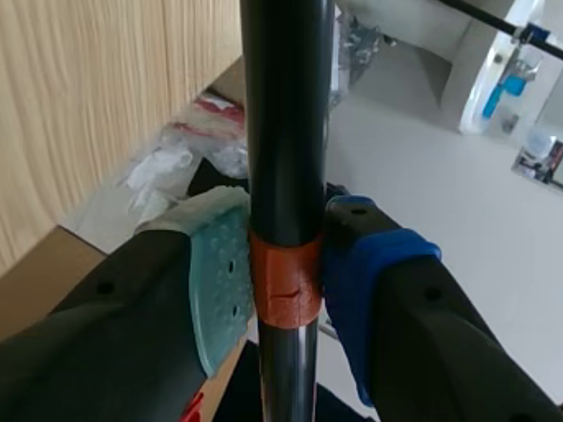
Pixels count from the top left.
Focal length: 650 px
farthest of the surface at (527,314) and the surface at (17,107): the surface at (527,314)
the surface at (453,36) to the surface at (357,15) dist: 0.3 meters
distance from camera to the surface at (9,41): 0.2 meters
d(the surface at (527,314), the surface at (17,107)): 2.1 meters
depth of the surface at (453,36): 1.9 meters
